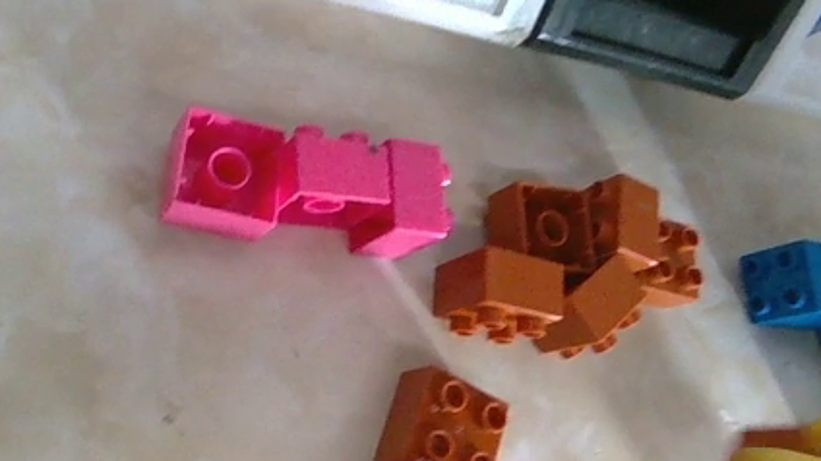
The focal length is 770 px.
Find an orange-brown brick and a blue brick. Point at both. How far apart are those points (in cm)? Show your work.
Orange-brown brick: pixel (448, 423), depth ≈ 23.5 cm
Blue brick: pixel (804, 285), depth ≈ 31.6 cm
Difference in the image plane ≈ 16.5 cm
Depth difference = 31.6 − 23.5 = 8.1 cm
Total distance = √(difference in the image plane² + depth difference²) = √(16.5² + 8.1²) = 18.4 cm
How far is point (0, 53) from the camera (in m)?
0.230
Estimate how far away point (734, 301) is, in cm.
33.7
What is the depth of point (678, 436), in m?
0.299
